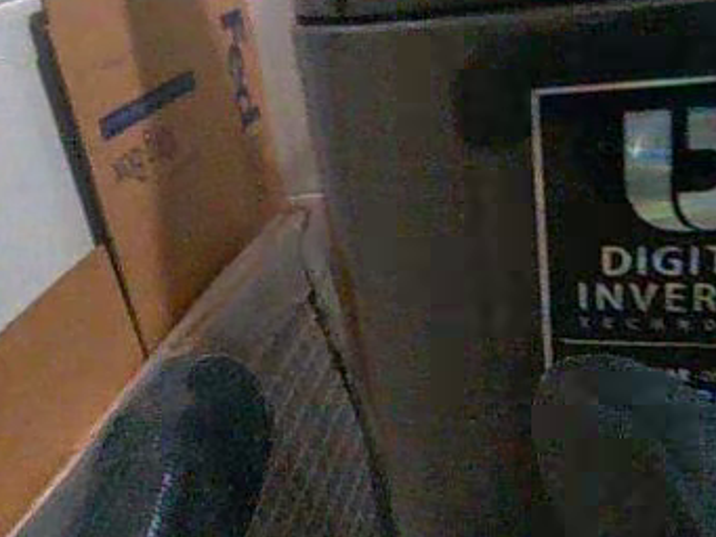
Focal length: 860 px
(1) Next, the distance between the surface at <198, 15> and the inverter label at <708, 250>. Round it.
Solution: 78 cm
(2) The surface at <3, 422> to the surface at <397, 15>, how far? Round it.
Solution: 45 cm
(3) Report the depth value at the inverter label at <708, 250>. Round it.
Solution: 14 cm
